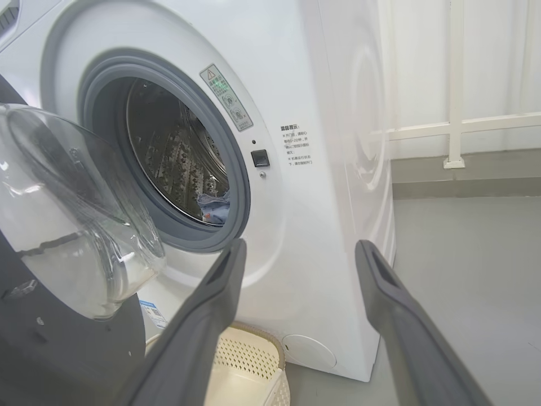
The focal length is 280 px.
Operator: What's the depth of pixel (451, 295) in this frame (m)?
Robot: Roughly 0.64 meters.
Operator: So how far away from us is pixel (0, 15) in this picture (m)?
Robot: Roughly 0.47 meters.
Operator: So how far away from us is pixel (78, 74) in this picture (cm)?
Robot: Roughly 47 centimeters.
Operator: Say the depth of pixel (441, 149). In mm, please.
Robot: Roughly 1224 millimeters.
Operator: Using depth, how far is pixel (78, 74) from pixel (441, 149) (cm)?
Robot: Roughly 132 centimeters.
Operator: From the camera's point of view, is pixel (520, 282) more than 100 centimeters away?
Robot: No.
